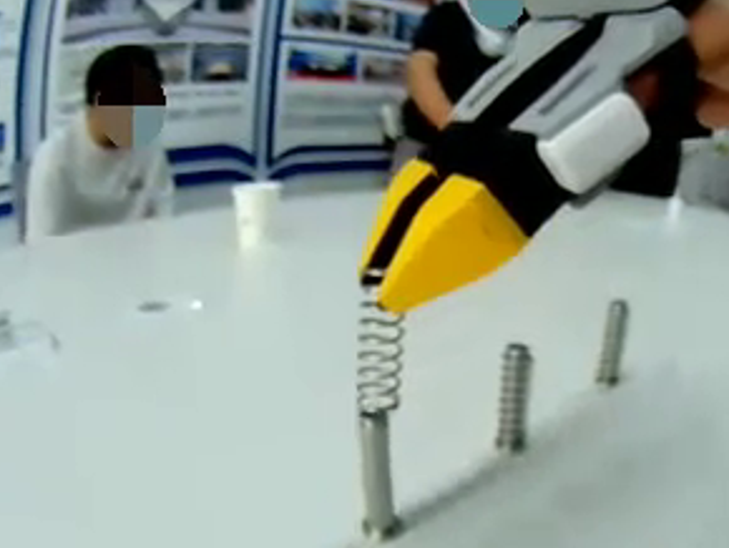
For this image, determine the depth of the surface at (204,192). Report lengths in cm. Looks like 228.6 centimeters.
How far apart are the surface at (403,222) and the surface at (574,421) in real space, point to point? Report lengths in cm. It comes to 18.1 centimeters.
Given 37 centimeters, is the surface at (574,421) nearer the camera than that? Yes
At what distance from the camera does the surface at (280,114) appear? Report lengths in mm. 2384 millimeters or so.
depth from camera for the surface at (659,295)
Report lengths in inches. The depth is 20.9 inches.
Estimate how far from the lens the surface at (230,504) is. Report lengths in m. 0.232 meters or so.
